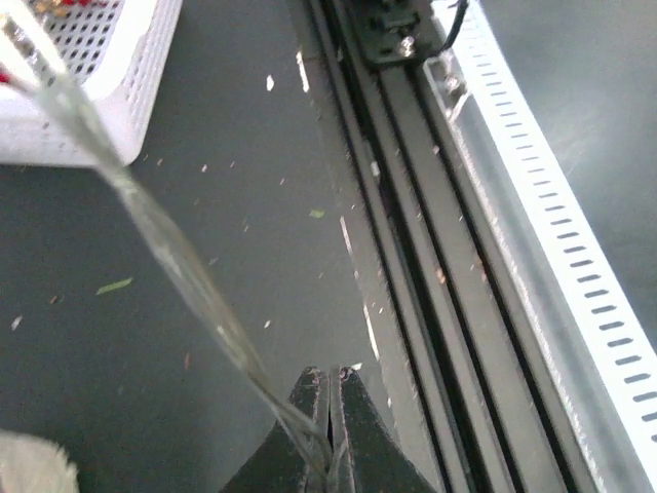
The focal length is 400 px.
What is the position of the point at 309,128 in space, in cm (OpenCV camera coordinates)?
(-1.7, -9.6, 32.2)

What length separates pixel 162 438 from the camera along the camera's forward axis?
233mm

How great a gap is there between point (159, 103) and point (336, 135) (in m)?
0.15

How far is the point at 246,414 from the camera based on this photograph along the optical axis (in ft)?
0.78

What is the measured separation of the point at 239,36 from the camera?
36.0 centimetres

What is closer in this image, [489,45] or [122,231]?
[122,231]

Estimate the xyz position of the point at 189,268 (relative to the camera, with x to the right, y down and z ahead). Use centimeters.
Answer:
(-9.5, 1.3, 27.2)

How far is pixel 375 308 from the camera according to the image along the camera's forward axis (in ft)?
0.89

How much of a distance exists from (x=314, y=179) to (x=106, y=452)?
219 mm

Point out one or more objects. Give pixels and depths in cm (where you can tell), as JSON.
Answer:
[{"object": "thin clear wire", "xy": [176, 258]}, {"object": "white basket", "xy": [113, 93], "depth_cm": 20.4}]

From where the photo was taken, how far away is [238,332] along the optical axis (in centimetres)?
25.7

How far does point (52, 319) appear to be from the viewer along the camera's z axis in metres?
0.26

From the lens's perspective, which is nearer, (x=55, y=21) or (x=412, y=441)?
(x=412, y=441)

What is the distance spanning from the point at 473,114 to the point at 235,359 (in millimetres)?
261

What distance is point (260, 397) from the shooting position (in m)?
0.24

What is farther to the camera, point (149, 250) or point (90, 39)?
point (90, 39)

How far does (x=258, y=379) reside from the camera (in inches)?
9.61

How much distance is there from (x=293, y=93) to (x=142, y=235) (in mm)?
165
